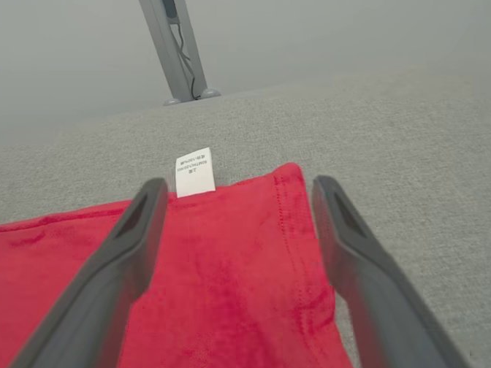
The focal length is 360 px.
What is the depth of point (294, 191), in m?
0.213
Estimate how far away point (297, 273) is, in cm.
17.1
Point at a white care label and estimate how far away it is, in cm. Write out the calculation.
Pixel: (192, 165)
Opposite edges: (190, 153), (197, 193)
Size in the image = sqrt((197 - 190)**2 + (193 - 153)**2) = 41 px
True size ~ 2.8 cm
Depth = focal length * true size / size in the image = 360 * 2.8 / 41 = 24.6 cm
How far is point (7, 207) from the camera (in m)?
0.279
